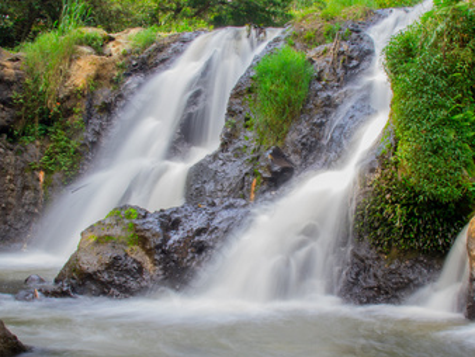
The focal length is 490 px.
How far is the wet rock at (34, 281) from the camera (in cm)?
713.3
